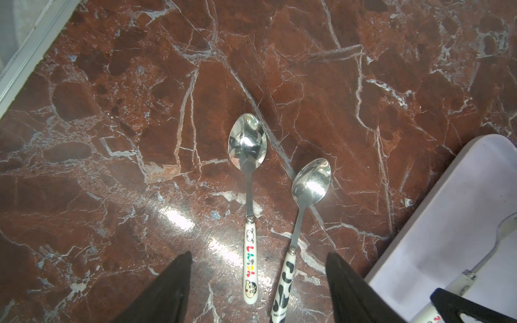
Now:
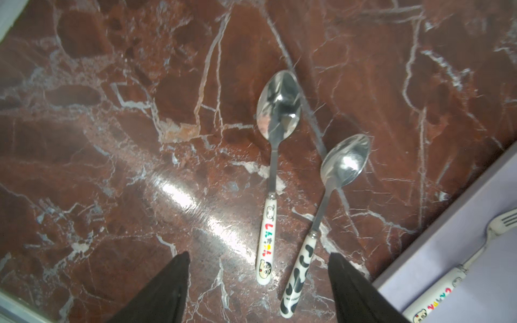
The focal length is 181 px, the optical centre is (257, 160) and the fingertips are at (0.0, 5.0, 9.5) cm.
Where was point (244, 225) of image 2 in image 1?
[228, 249]
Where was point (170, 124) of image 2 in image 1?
[154, 167]
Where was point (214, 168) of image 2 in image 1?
[196, 200]
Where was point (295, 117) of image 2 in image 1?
[260, 152]
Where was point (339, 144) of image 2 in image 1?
[304, 168]
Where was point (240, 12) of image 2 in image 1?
[207, 67]
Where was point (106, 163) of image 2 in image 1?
[99, 207]
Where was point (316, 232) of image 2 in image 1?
[295, 249]
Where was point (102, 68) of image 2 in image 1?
[91, 126]
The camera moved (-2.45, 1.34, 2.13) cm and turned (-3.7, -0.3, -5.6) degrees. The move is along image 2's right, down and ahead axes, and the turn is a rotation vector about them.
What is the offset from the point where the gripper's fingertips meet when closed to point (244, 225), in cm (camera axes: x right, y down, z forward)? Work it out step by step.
Match in image 1: (228, 249)
Lens distortion: small
Corrected for the turn = (228, 249) rotated by (3.7, 0.3, 5.6) degrees = (222, 232)
Parallax in x = 222 - 244 = -22 px
Pixels from centre = 222 - 257 = -35 px
Depth = (focal length × move right - pixels from centre × move ahead) / parallax = (181 × (-2.45) - (-35) × 2.13) / (-22) = (-443.45 - (-74.55)) / (-22) = -368.9 / (-22) = 16.8 cm
Right of the camera ≈ -1.2 cm
Down from the camera ≈ 5.6 cm
From the fingertips = (right, down, depth) - fingertips = (-1.2, 5.6, 16.8) - (0.0, 5.0, 9.5) = (-1.2, 0.6, 7.3) cm
Between the fingers? no
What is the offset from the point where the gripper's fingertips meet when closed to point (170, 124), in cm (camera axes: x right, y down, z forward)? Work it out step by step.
Match in image 1: (154, 167)
Lens distortion: small, but non-square pixels can throw off triangulation
Depth by eye ≈ 15.4 cm
Right of the camera ≈ -7.4 cm
Down from the camera ≈ -2.8 cm
From the fingertips = (right, down, depth) - fingertips = (-7.4, -2.8, 15.4) - (0.0, 5.0, 9.5) = (-7.4, -7.8, 5.9) cm
Between the fingers? no
